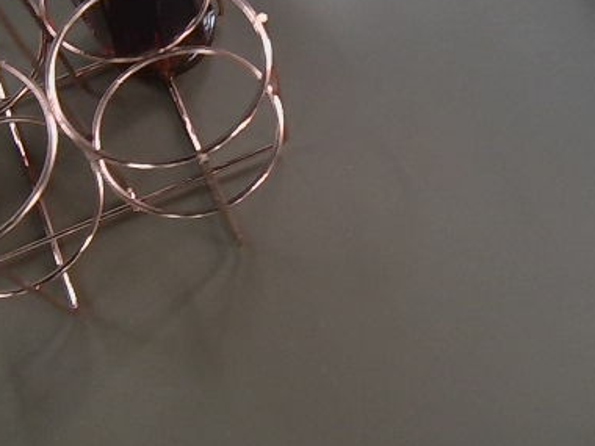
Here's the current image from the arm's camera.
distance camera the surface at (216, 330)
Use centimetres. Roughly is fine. Approximately 36 cm.
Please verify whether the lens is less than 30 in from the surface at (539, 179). yep
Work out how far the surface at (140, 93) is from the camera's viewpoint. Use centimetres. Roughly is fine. Maybe 40 cm.
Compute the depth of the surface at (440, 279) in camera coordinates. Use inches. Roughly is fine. 14 in from the camera.
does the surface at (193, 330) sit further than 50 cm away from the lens nope
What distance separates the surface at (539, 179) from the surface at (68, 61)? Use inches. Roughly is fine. 10 in
